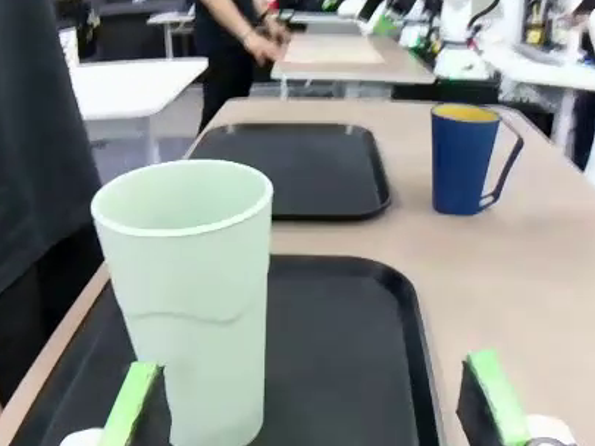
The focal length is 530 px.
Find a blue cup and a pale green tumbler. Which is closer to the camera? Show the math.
Blue cup: pixel (463, 129), depth ≈ 53.9 cm
Pale green tumbler: pixel (175, 251), depth ≈ 21.6 cm
Compare the depths: 21.6 < 53.9
Answer: pale green tumbler
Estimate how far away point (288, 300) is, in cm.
44.6
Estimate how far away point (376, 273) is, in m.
0.47
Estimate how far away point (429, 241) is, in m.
0.54
